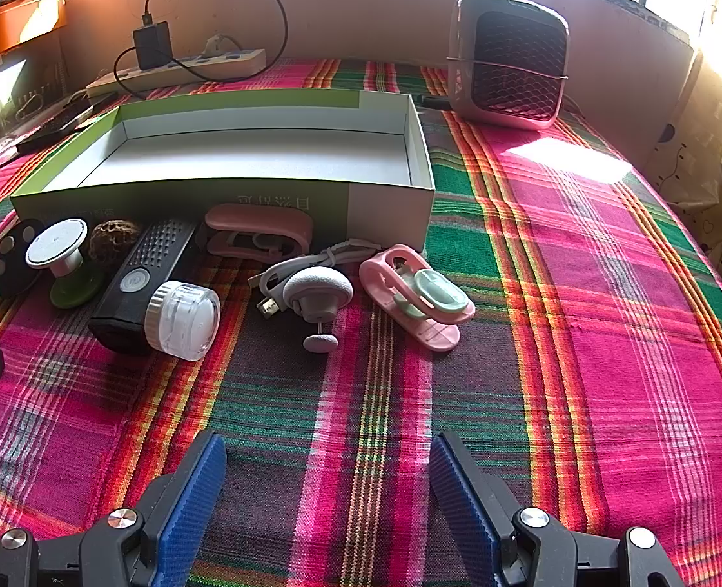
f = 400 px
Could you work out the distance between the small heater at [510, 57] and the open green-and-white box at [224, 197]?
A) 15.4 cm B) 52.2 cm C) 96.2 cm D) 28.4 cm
D)
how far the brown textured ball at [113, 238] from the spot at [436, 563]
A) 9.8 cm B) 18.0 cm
B)
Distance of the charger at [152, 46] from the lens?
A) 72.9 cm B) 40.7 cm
B)
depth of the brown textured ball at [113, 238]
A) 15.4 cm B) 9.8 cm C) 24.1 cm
A)
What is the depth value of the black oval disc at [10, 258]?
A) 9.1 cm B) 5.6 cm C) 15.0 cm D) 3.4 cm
C)
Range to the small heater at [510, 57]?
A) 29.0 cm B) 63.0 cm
A)
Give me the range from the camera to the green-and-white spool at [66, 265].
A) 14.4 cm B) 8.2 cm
A)
